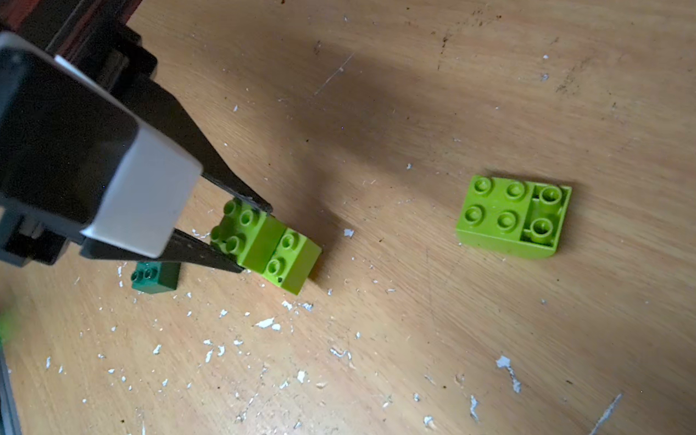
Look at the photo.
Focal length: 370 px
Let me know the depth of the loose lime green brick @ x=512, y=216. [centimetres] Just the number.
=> 18.7
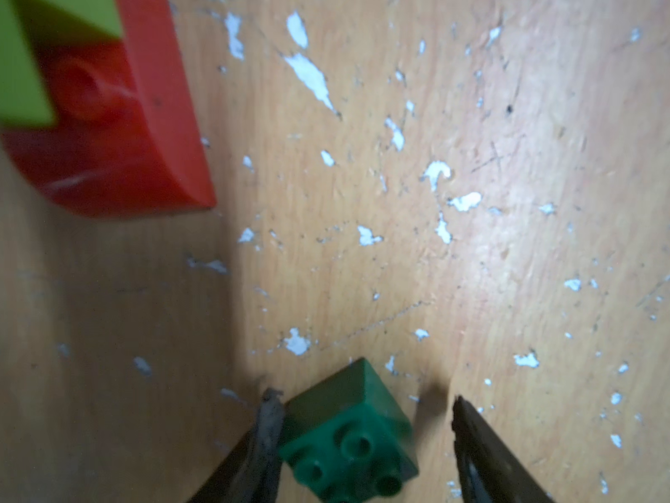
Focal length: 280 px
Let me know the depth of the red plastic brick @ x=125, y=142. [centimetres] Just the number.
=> 6.1
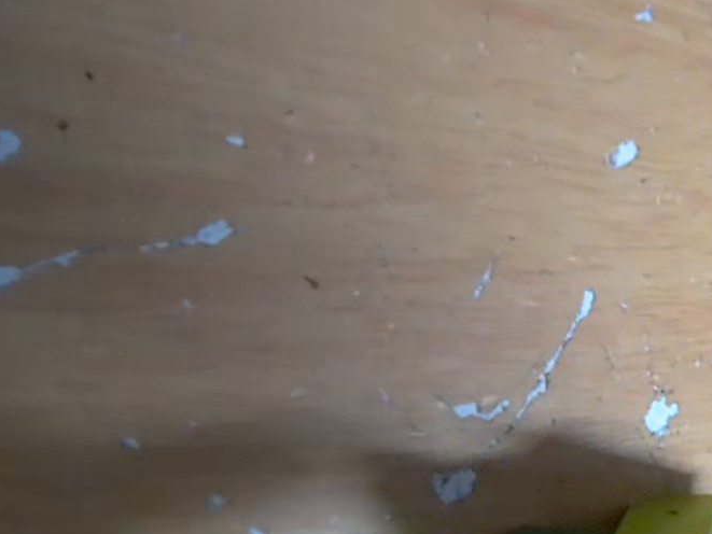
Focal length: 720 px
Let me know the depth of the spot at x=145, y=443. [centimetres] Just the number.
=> 12.2
